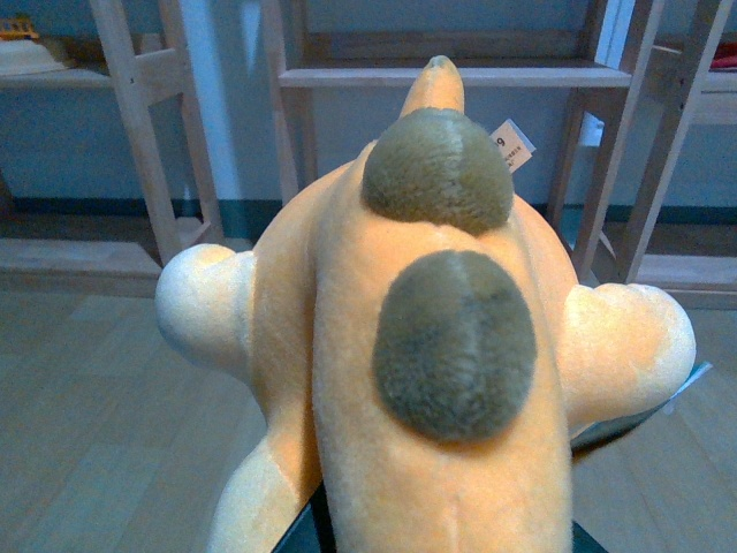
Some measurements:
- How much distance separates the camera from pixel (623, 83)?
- 79.0 centimetres
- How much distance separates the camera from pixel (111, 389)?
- 82.0 centimetres
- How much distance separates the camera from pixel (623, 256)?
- 103.8 centimetres
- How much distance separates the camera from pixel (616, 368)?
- 12.8 centimetres
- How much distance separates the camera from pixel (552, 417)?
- 6.4 centimetres
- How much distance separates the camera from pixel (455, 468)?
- 5.9 centimetres
